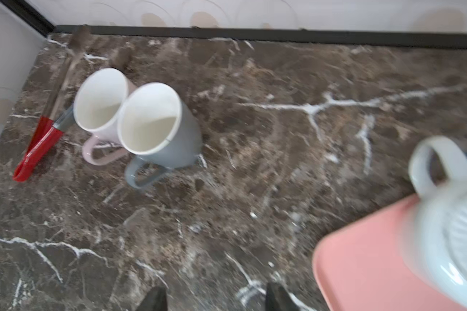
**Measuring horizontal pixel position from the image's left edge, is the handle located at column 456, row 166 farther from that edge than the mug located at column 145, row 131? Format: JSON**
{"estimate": "yes"}

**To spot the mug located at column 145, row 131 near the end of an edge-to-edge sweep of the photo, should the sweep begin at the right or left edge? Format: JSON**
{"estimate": "right"}

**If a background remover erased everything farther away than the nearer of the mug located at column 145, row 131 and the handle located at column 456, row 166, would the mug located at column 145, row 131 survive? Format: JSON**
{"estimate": "no"}

